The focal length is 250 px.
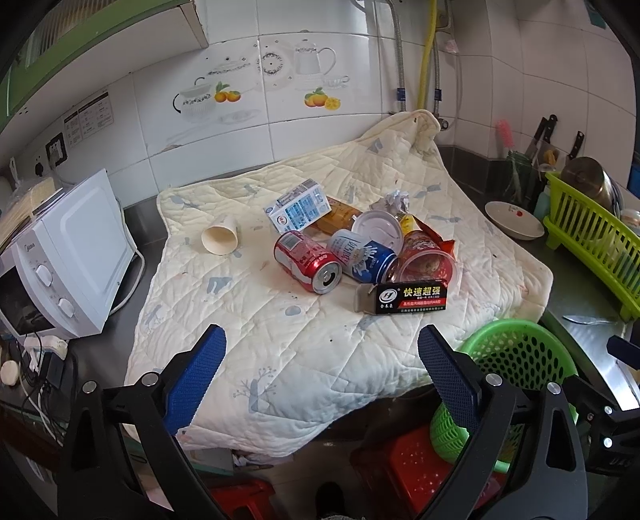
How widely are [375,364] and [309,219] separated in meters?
0.277

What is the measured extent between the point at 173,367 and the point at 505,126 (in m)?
0.893

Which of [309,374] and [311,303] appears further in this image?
[311,303]

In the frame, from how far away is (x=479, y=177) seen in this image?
66.6 cm

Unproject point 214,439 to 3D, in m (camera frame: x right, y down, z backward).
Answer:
(-0.140, 0.234, -0.233)

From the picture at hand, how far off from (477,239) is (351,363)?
387mm

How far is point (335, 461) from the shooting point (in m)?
0.705

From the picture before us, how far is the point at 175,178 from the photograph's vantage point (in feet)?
1.751

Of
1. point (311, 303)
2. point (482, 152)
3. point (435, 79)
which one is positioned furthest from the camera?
point (482, 152)

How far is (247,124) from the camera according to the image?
1.729 feet

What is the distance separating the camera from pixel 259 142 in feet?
1.851

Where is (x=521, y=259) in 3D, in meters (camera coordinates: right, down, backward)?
(0.409, 0.002, -0.383)

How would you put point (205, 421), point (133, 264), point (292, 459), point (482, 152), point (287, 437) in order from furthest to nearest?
point (292, 459) > point (482, 152) > point (133, 264) > point (287, 437) > point (205, 421)

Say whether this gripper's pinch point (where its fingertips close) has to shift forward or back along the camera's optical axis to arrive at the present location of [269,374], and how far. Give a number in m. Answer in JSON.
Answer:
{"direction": "forward", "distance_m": 0.143}

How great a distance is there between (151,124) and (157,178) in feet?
0.483

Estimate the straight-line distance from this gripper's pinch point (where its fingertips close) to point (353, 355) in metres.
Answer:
0.185

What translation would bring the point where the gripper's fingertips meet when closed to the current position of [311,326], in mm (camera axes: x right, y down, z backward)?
(-14, 58, -199)

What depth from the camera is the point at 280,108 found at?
0.530m

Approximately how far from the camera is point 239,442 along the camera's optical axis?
247 mm

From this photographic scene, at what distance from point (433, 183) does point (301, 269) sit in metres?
0.462

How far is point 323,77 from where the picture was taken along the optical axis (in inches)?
20.13

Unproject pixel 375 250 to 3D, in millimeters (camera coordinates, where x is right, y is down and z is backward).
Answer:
(77, -12, -354)

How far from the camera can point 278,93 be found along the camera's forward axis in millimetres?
506

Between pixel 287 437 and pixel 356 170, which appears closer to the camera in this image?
pixel 287 437

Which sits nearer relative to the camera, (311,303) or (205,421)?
(205,421)

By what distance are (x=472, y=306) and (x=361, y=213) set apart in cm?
26.1

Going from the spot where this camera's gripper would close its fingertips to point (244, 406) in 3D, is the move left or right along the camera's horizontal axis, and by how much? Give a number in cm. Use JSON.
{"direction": "left", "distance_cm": 9.1}
